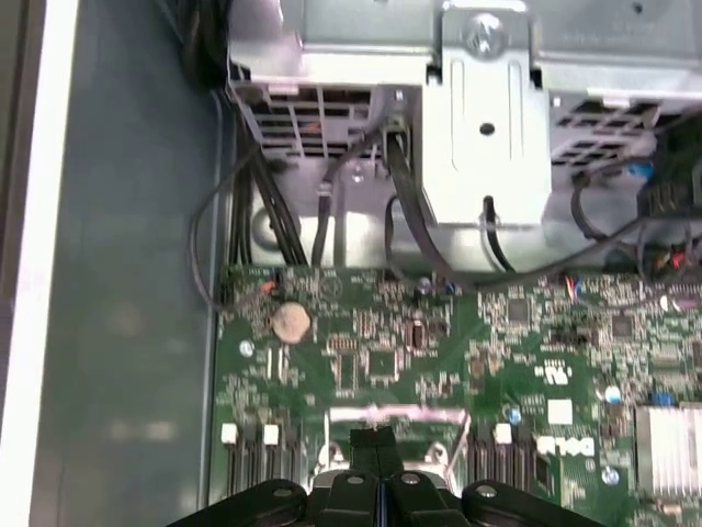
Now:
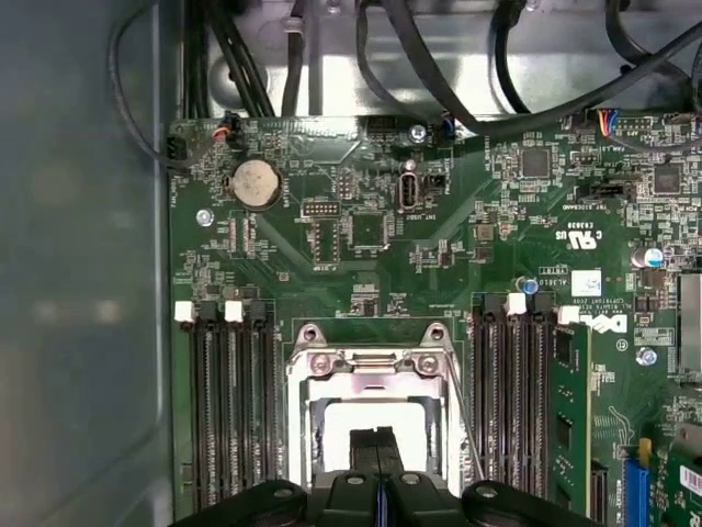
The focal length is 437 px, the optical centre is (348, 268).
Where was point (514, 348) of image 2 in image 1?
[502, 468]
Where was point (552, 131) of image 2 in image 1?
[531, 286]
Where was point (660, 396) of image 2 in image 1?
[623, 511]
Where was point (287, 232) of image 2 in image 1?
[315, 362]
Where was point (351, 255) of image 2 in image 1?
[367, 384]
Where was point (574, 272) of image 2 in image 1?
[549, 401]
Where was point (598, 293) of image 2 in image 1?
[569, 421]
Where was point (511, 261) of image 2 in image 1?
[499, 392]
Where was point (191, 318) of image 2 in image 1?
[234, 440]
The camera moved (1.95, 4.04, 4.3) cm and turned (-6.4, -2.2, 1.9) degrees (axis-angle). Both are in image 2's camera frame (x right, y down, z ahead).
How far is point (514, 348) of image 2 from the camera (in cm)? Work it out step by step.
Same point in image 1: (502, 468)
Lens distortion: small
Corrected for the turn = (502, 468) rotated by (6.4, 2.2, -1.9) degrees = (520, 409)
Shift in y = 409 - 348 = 61 px
Pixels from centre = 409 - 268 = 141 px
Depth = (focal length * move down - pixels from centre * move ahead) / shift = (437 * 4.04 - 141 * 4.3) / 61 = (1765.48 - 606.3) / 61 = 1159.18 / 61 = 19.0 cm
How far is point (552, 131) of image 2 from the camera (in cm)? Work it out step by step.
Same point in image 1: (531, 286)
Lens distortion: small
Corrected for the turn = (531, 286) rotated by (6.4, 2.2, -1.9) degrees = (551, 231)
Shift in y = 231 - 131 = 100 px
Pixels from centre = 231 - 268 = -37 px
Depth = (focal length * move down - pixels from centre * move ahead) / shift = (437 * 4.04 - (-37) * 4.3) / 100 = (1765.48 - (-159.1)) / 100 = 1924.58 / 100 = 19.2 cm
